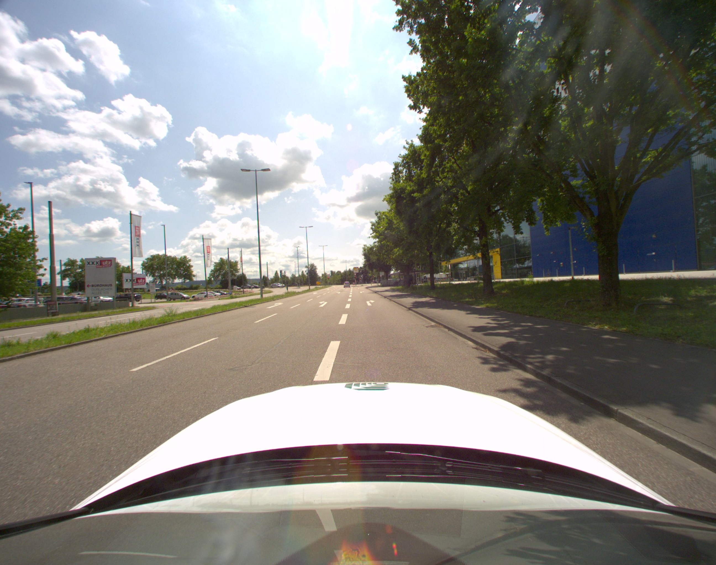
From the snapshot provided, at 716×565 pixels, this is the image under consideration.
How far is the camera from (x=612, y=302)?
8996 millimetres

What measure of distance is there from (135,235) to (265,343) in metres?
36.0

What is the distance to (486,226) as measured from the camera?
1739 cm

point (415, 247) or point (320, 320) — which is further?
point (415, 247)

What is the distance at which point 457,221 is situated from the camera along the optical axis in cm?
1945

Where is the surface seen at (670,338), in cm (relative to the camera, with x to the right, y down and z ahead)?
(588, 109, 511)

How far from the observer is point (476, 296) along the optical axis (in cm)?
1807

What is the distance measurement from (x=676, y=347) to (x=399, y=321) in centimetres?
695

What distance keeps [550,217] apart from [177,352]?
22.8 meters

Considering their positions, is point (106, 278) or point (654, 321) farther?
point (106, 278)

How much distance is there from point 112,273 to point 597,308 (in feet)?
134

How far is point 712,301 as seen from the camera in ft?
26.5

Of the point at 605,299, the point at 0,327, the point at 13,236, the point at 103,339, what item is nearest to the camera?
the point at 103,339

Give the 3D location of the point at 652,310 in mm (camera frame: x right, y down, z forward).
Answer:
(8779, 876, 8114)

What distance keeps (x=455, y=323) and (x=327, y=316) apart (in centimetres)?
593

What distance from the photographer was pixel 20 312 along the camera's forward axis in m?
26.1

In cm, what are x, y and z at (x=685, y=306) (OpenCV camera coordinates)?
(973, 76, 809)

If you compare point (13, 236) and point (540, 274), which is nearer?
point (13, 236)

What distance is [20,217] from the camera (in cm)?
2111

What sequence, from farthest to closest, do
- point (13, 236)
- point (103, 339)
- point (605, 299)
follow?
point (13, 236) > point (605, 299) > point (103, 339)

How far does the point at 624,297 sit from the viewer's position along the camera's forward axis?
10.3m

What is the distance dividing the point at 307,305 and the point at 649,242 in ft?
92.3

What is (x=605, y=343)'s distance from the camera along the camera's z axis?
5175mm
